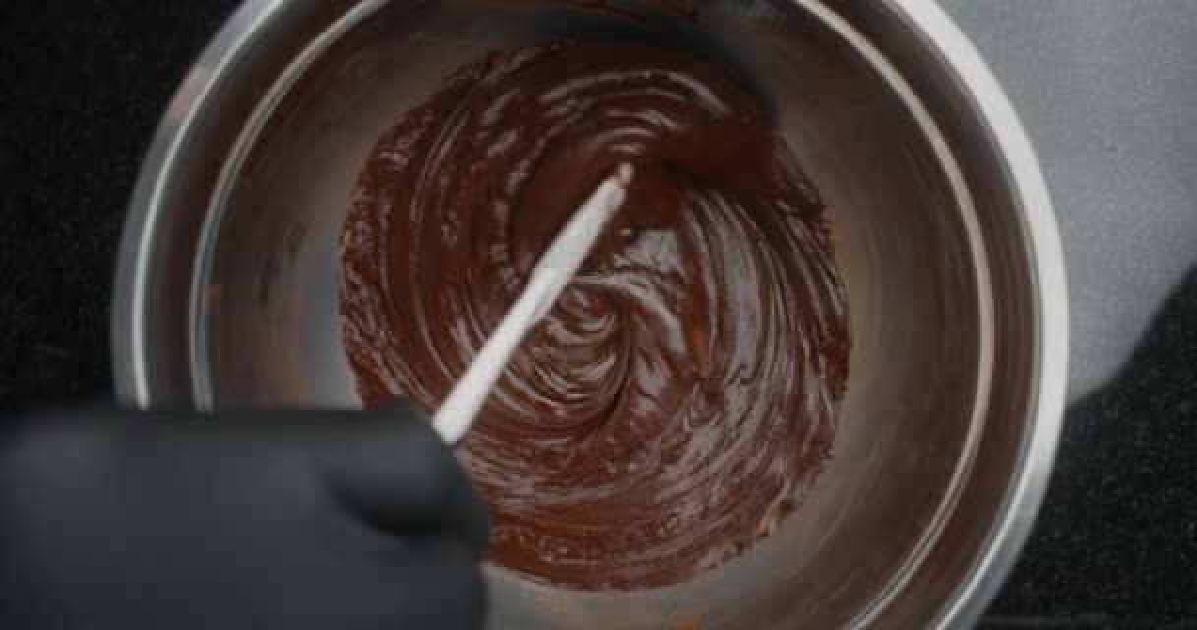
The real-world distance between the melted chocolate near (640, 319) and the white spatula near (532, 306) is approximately 2.7 in.
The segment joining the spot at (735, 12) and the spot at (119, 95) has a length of 7.2 in.
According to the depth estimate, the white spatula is 18.2 in from the camera.
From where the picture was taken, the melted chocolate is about 20.7 in away.
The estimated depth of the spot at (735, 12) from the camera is 18.5 in.
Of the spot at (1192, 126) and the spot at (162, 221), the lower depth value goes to the spot at (162, 221).
